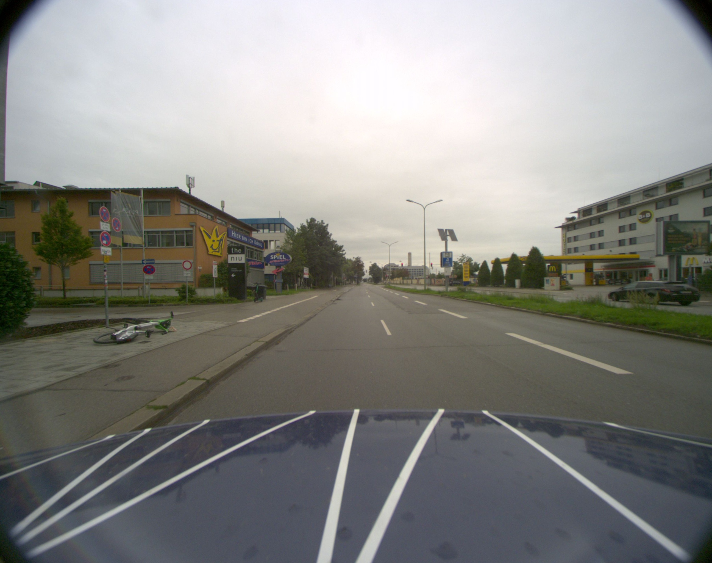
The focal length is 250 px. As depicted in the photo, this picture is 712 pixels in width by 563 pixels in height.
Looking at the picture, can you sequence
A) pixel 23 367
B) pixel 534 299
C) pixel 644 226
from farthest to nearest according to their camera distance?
pixel 644 226 > pixel 534 299 > pixel 23 367

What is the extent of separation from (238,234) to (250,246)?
12.2ft

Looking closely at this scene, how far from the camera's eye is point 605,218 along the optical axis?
173 feet

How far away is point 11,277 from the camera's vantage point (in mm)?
5626

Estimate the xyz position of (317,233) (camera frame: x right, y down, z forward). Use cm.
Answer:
(-816, -1047, 5177)

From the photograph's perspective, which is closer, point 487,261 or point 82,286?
point 82,286

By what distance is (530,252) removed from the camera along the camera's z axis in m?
37.8

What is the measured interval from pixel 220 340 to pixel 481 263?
55073mm

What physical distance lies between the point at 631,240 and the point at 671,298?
4966 cm

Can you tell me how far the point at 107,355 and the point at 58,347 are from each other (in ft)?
5.02

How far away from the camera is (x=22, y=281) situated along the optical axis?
594cm

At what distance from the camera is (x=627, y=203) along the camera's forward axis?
49326 mm

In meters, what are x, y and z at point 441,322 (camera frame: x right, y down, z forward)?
(3.19, 1.45, 9.52)

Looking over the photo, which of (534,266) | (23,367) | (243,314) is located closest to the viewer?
(23,367)

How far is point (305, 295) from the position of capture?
25.6 metres

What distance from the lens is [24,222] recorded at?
24091 mm

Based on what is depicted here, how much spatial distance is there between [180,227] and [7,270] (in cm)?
2098

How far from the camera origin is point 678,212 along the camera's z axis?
40508 mm

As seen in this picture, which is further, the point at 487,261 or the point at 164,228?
the point at 487,261

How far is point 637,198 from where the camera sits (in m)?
47.5

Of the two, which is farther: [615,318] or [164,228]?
[164,228]

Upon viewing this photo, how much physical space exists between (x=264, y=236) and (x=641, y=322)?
54.8 metres

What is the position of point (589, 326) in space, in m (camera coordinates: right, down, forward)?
(7.23, 1.31, 7.78)
